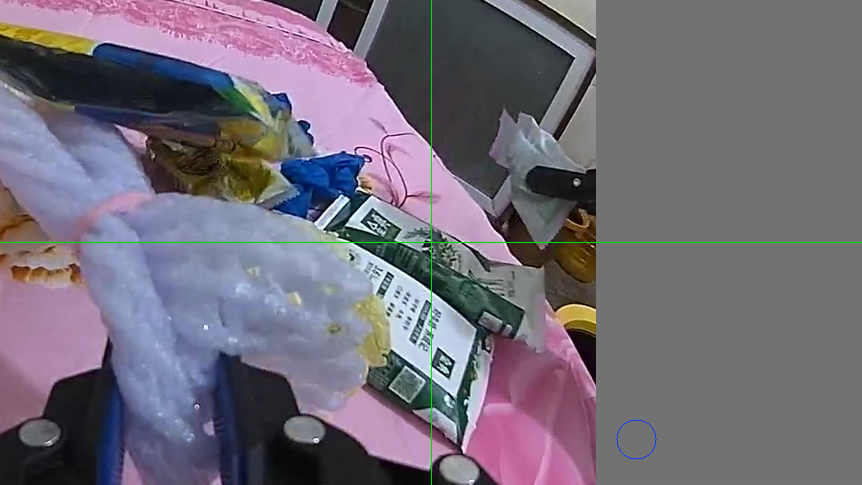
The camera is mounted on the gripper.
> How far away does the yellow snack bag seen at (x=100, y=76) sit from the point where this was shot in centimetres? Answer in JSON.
{"answer_cm": 12.2}
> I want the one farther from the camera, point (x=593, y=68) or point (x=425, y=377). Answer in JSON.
{"answer": "point (x=593, y=68)"}
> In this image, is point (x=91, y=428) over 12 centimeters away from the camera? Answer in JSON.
{"answer": false}
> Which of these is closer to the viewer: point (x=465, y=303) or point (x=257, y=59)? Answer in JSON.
{"answer": "point (x=465, y=303)"}
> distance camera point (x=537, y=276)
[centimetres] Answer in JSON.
{"answer_cm": 34.6}
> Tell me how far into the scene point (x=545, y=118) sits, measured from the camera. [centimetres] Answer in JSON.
{"answer_cm": 127.9}
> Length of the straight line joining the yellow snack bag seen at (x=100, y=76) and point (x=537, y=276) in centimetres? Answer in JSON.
{"answer_cm": 32.8}
